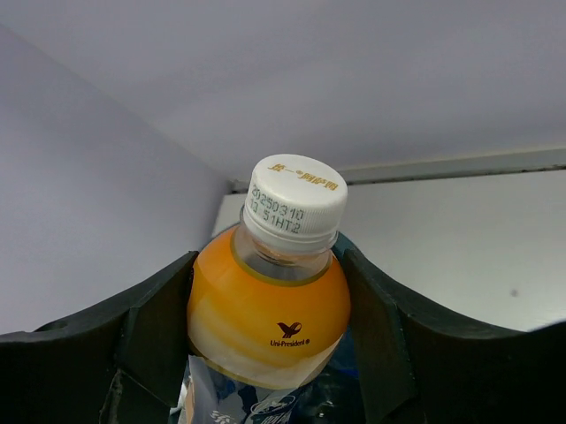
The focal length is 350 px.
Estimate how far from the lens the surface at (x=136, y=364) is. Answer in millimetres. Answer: It's roughly 83 mm from the lens.
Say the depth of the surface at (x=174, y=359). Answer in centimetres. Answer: Estimated at 11.2 cm.
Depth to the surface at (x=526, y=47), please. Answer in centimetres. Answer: 32.3 cm or so.
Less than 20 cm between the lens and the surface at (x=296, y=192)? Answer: Yep
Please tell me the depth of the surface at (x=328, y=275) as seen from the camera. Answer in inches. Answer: Somewhere near 4.8 in.
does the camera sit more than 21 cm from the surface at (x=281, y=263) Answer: Nope
